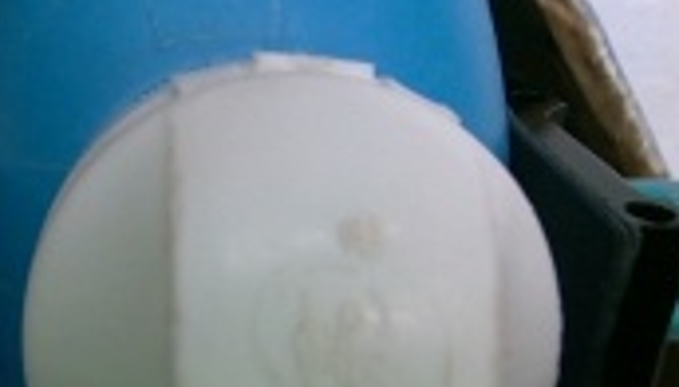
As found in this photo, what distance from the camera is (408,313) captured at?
5.8 cm

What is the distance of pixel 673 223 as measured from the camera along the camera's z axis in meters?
0.08

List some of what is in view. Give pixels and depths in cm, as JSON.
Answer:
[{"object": "white cap", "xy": [294, 325], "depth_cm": 5.6}]

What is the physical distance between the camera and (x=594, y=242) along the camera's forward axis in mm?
87

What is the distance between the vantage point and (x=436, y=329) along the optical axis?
0.06m

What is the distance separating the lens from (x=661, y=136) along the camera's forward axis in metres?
0.30
